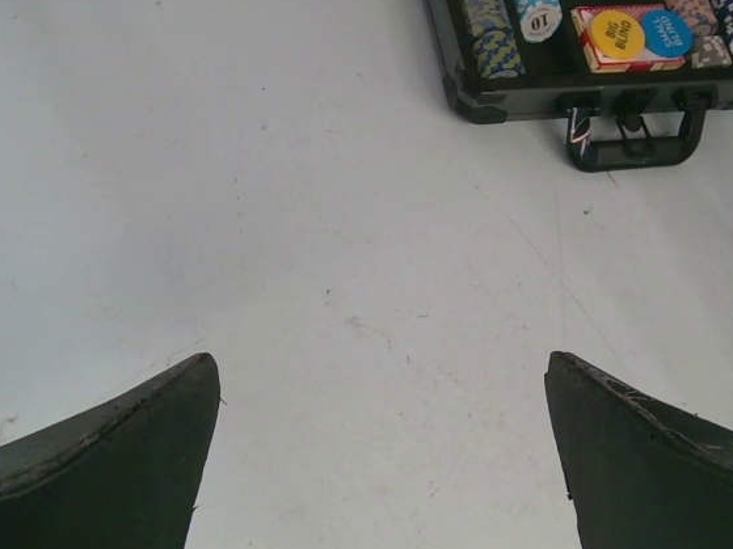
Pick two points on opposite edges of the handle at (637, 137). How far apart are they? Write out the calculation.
Real size ≈ 4.8 cm
Edges: (635, 115), (640, 167)
Size in pixels = √((640 - 635)² + (167 - 115)²) = 52 px
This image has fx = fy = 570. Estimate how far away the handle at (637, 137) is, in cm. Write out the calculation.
Distance from the camera = focal length · real size / size in pixels = 570 · 4.8 / 52 = 52.6 cm
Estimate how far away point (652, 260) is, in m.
0.50
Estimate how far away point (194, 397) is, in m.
0.13
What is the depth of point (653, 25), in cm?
50.5
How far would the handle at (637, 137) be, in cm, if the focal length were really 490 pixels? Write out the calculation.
Distance from the camera = focal length · real size / size in pixels = 490 · 4.8 / 52 = 45.2 cm
